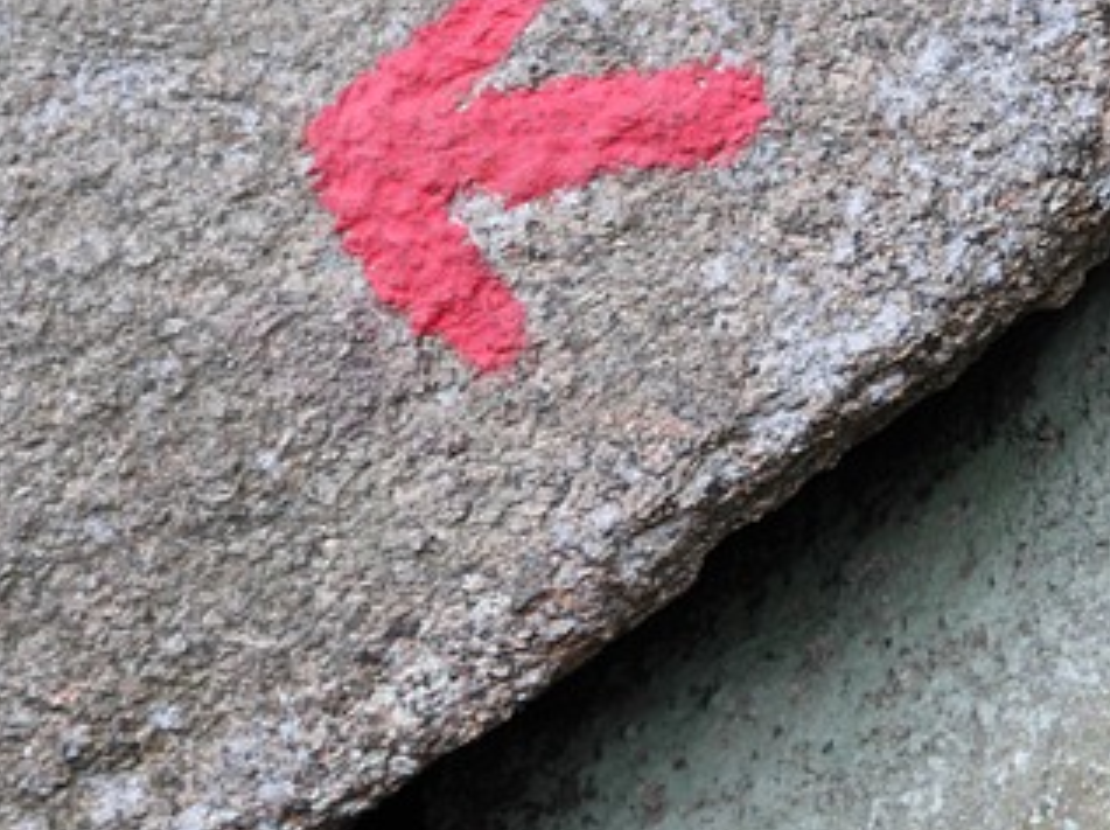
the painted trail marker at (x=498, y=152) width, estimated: 5.5 inches
